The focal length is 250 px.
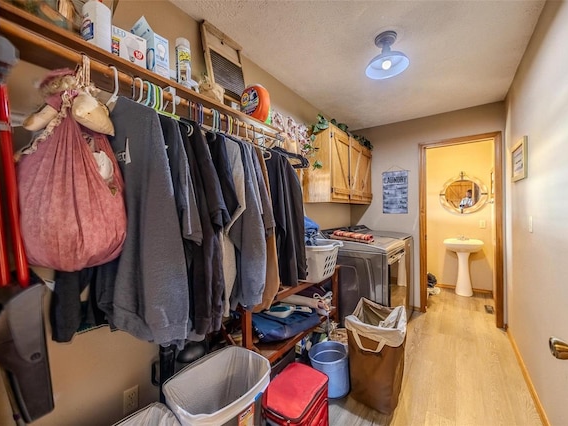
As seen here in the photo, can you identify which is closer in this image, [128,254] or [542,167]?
[128,254]

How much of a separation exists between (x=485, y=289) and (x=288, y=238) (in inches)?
157

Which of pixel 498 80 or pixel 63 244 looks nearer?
pixel 63 244

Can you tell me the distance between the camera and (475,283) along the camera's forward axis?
3825 mm

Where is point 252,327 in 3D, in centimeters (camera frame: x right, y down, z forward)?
(-20, 72, 156)

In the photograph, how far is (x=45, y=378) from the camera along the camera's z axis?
0.59m

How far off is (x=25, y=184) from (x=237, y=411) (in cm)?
103

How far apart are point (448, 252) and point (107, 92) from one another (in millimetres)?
4692

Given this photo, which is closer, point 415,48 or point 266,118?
point 266,118

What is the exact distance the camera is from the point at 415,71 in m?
2.07

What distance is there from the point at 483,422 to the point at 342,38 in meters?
2.59

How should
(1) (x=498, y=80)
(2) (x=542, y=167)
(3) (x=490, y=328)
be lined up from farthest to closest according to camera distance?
(3) (x=490, y=328) > (1) (x=498, y=80) > (2) (x=542, y=167)

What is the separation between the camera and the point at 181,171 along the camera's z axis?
33.3 inches

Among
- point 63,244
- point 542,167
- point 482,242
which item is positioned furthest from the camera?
point 482,242

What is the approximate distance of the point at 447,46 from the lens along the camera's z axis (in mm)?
1756

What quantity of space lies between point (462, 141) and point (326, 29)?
7.41 ft

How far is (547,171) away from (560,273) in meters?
0.56

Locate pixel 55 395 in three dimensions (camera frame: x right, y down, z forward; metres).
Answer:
(-0.87, 0.69, 0.95)

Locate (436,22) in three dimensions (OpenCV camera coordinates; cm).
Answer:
(94, -117, 153)

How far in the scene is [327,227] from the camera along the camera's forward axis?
2.92 meters

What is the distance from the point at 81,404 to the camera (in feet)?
3.36

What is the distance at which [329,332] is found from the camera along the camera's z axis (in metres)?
2.03

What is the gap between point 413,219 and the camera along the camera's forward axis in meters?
3.20
